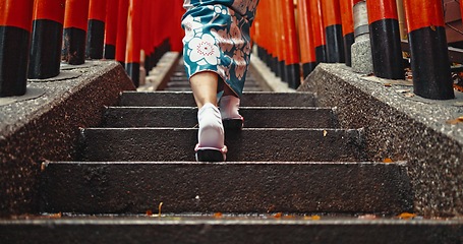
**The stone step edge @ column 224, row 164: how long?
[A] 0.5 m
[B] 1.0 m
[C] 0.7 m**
[B] 1.0 m

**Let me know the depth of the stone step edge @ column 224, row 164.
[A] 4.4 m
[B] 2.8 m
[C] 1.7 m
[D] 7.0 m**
[C] 1.7 m

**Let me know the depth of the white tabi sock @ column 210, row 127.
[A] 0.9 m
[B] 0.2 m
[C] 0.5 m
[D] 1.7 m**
[D] 1.7 m

